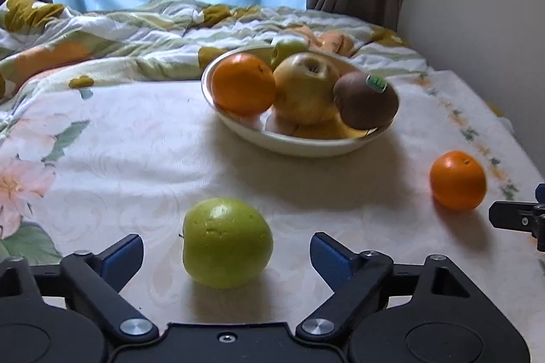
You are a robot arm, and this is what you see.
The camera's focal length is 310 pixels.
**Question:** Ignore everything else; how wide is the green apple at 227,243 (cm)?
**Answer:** Just about 5.1 centimeters.

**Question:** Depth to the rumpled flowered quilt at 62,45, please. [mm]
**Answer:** The rumpled flowered quilt at 62,45 sits about 735 millimeters away.

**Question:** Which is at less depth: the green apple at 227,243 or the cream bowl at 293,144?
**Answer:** That would be the green apple.

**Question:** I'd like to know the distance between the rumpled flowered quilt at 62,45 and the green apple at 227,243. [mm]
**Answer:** About 840 millimeters apart.

